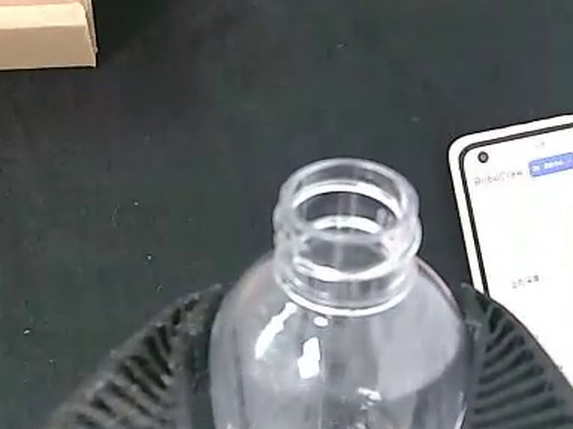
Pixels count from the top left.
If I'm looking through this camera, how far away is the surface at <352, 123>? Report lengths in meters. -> Around 0.286 m
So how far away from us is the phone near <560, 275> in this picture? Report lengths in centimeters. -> Around 29.7 cm
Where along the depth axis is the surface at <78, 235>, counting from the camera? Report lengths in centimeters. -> Around 26.4 cm
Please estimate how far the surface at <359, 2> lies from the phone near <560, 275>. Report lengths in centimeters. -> Around 14.9 cm
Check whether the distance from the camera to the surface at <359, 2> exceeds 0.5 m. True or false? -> False
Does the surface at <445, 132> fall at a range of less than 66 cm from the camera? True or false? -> True
